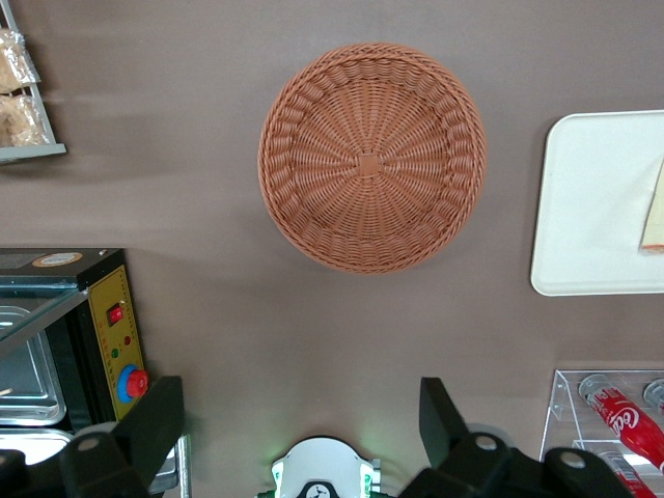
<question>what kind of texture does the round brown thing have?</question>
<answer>a woven wicker texture</answer>
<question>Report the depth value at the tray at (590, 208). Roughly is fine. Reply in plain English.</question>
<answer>Depth: 0.58 m.</answer>
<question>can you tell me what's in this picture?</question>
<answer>a view down onto a grey-brown surface with a round woven basket, a white tray, red-labelled bottles in a clear bin, a black and yellow appliance with metal trays, and some bagged food on a rack, with black gripper fingers at the bottom.</answer>
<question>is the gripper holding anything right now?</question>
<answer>no, there's nothing between its black fingers.</answer>
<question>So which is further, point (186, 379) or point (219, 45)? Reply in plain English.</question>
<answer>point (186, 379)</answer>
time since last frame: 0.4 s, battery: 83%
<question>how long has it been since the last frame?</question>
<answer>0.4 s</answer>
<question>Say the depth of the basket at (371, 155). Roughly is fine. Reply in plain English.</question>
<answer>Close to 0.55 m.</answer>
